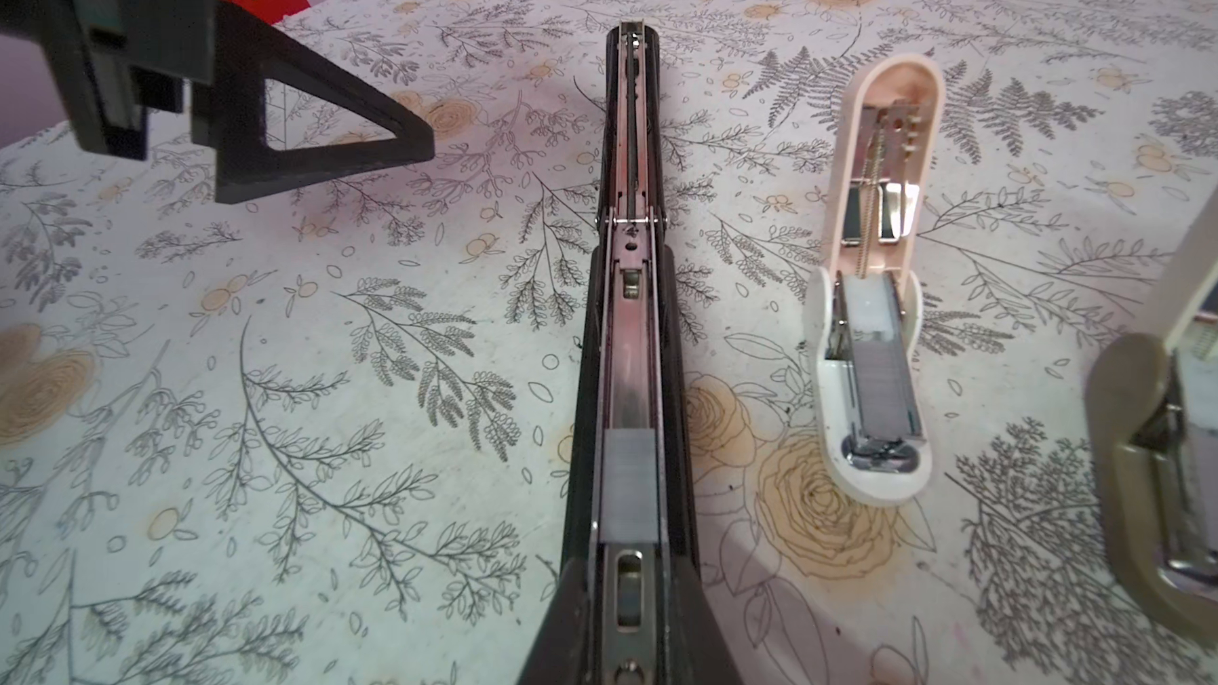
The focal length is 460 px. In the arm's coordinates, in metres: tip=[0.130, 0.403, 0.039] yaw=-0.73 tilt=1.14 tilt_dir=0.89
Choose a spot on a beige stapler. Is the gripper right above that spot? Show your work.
Beige stapler: pixel (866, 294)
Going straight down, the gripper lands at: (638, 610)
Gap right in the image ≈ 0.073 m
Gap up in the image ≈ 0.072 m
Image right, in the arm's axes = (cos(yaw), sin(yaw)) = (cos(-0.73), sin(-0.73)) = (0.745, -0.667)
Image up, in the arm's axes = (-sin(yaw), cos(yaw)) = (0.667, 0.745)
Move = gap right * image right + gap up * image up = 0.073 * (0.745, -0.667) + 0.072 * (0.667, 0.745) = (0.102, 0.005) m
New position = tip + move = (0.130, 0.403) + (0.102, 0.005) = (0.232, 0.408) m
Length of the move = sqrt(0.102^2 + 0.005^2) = 0.102 m
Lined up (within 0.02 m)? 0.102 >= 0.02, so no
